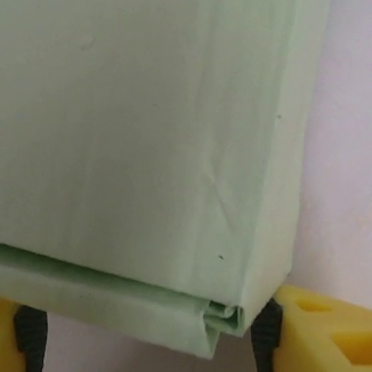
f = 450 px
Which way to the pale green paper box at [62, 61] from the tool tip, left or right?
left
